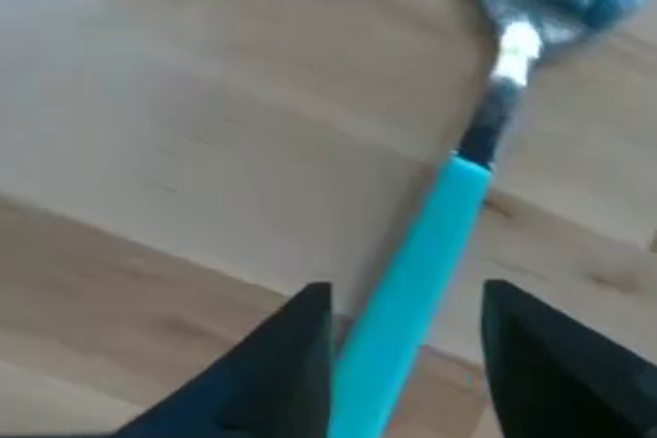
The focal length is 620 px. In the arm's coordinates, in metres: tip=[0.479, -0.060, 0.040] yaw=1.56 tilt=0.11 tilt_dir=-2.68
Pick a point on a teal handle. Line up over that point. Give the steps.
Teal handle: pixel (391, 341)
Spot straight below the gripper: (409, 245)
Offset right in the picture ~ -0.003 m
Offset up in the picture ~ -0.024 m
Picture right, in the arm's axes = (cos(yaw), sin(yaw)) = (cos(1.56), sin(1.56)) = (0.011, 1.000)
Picture up, in the arm's axes = (-sin(yaw), cos(yaw)) = (-1.000, 0.011)
Move = offset right * picture right + offset up * picture up = -0.003 * (0.011, 1.000) + (-0.024) * (-1.000, 0.011) = (0.024, -0.003) m
Target = tip + move = (0.479, -0.060) + (0.024, -0.003) = (0.503, -0.063) m
Length of the move = sqrt(0.024**2 + (-0.003)**2) = 0.024 m
Lined up already (within 0.02 m)? 0.024 >= 0.02, so no
